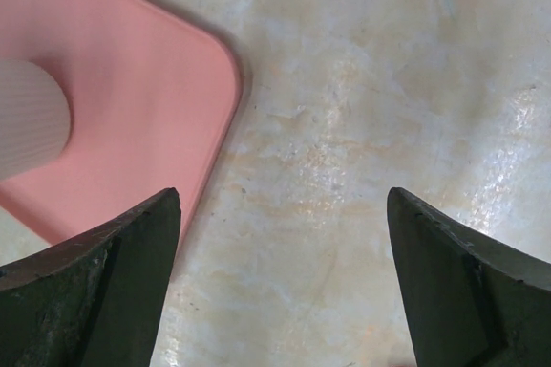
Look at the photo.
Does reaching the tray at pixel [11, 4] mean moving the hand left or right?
Left
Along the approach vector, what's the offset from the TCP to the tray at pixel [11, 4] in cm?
About 21 cm
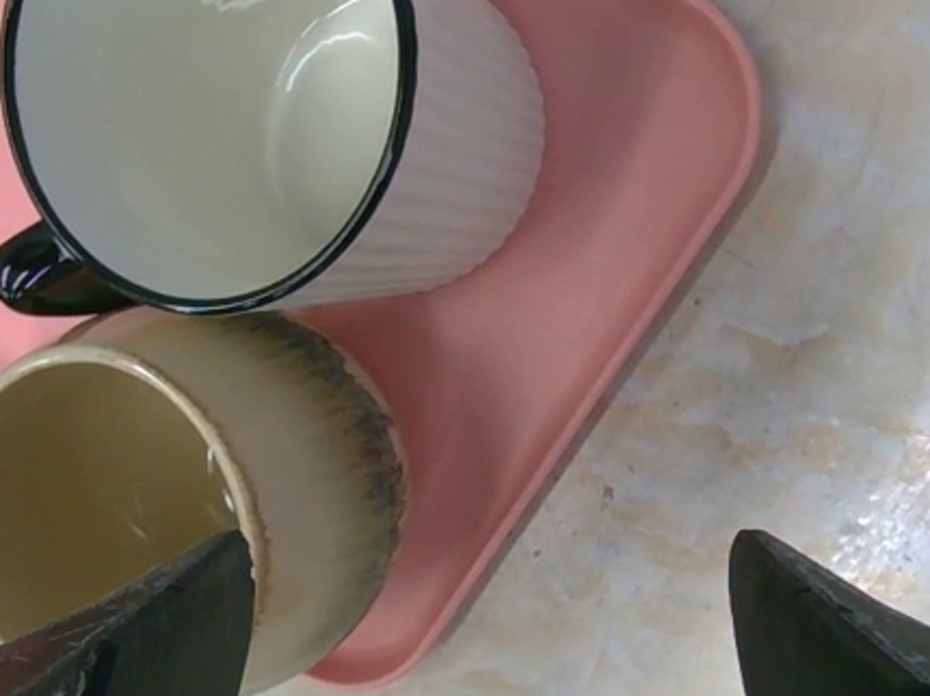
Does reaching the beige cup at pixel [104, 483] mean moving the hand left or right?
Left
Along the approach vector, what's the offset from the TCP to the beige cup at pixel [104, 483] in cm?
About 6 cm
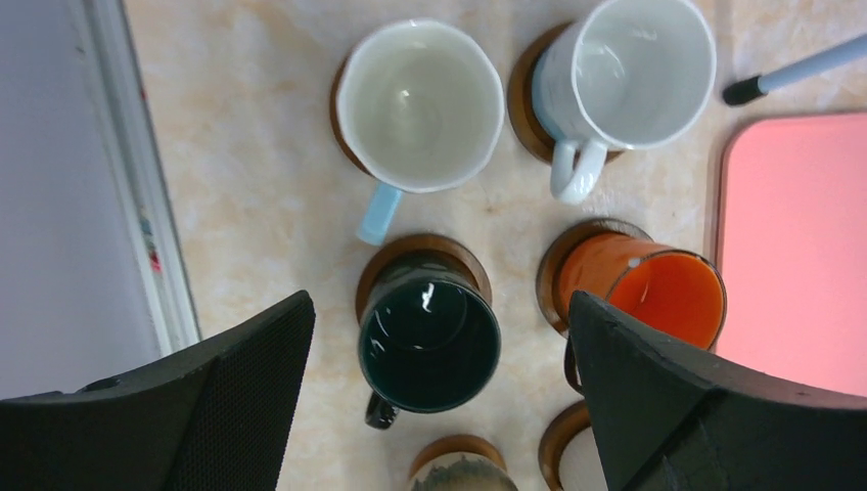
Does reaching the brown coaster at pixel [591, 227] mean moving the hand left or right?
Right
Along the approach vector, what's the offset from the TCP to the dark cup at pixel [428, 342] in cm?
About 9 cm
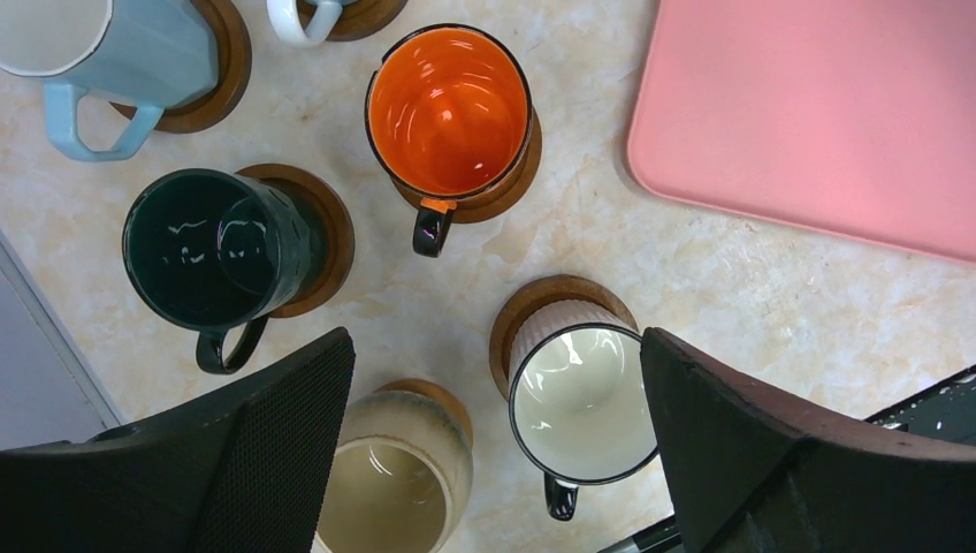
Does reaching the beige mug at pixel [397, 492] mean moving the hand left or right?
Left
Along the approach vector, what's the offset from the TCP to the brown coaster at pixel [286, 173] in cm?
About 20 cm
